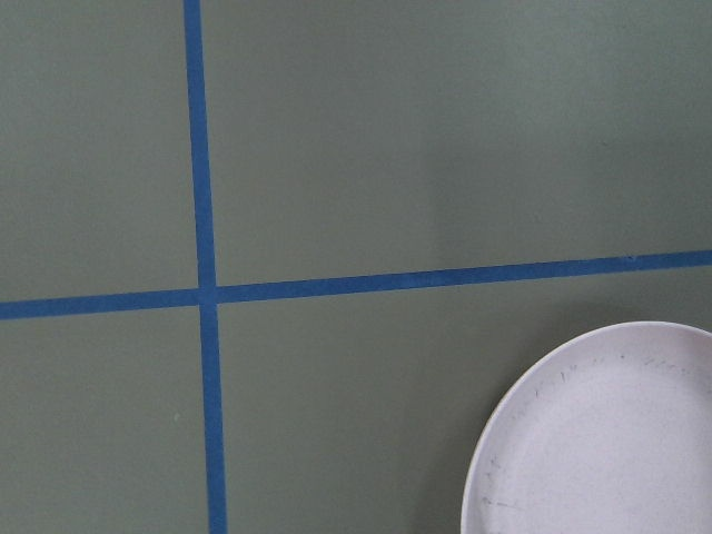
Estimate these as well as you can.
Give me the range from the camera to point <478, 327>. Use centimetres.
31.5 cm.
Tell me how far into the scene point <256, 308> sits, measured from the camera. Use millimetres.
301 mm.
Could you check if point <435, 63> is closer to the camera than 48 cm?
Yep.
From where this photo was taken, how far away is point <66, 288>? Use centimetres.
29.0 cm.
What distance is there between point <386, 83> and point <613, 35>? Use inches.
6.3 in.
